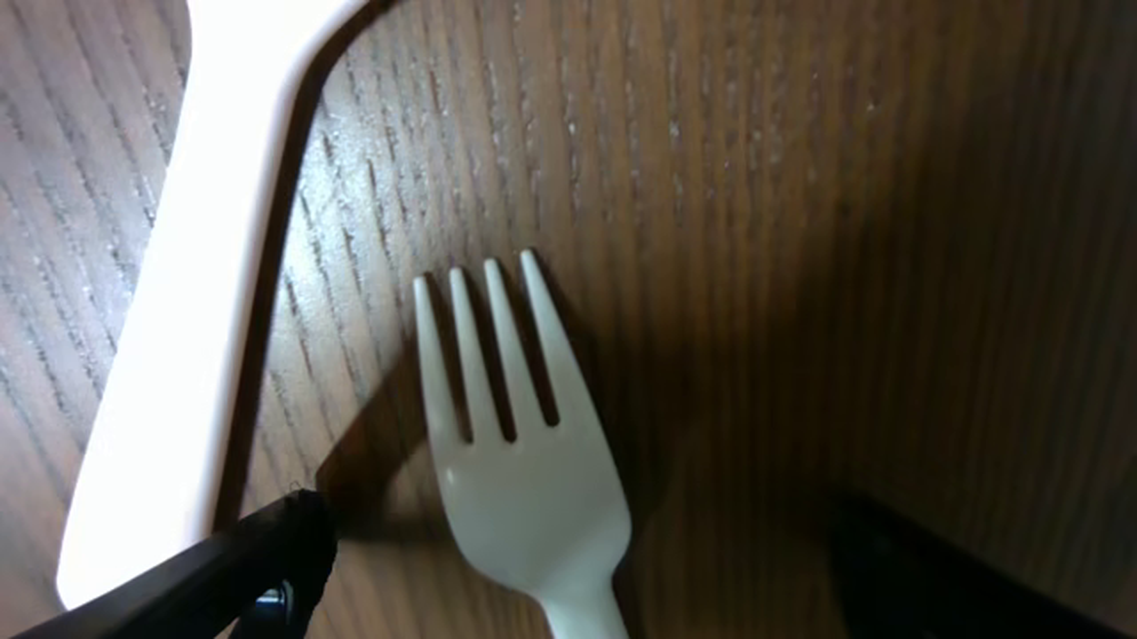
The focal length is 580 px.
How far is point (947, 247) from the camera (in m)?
0.080
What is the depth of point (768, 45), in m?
0.072
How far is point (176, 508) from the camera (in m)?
0.098
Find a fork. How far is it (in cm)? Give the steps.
Pixel: (535, 503)
Edges: (440, 482), (603, 433)
Apparent size = √((603 - 440)² + (482 - 433)²) = 170 px
Physical size ≈ 2.7 cm
Distance = focal length · physical size / apparent size = 580 · 2.7 / 170 = 9.2 cm
